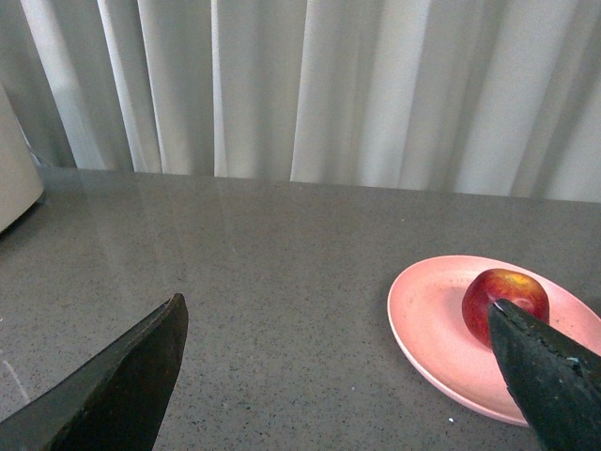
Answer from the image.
What's the camera's distance to the spot at (17, 381)? Give it in centimeters. Format: JSON
Answer: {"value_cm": 35.4}
How far is the spot at (211, 261) from me, looking through this camera? Give it in centimeters. Format: JSON
Answer: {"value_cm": 51.4}
Depth of the spot at (477, 54) minus depth of the spot at (399, 419)? Give it in centimeters. Format: JSON
Answer: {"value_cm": 27.6}
Does the spot at (525, 260) or the spot at (324, 85) sit farther from the camera? Format: JSON
Answer: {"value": "spot at (324, 85)"}
How far does the camera sit from the spot at (307, 185)? Give it in centimeters. Format: JSON
Answer: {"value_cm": 72.2}
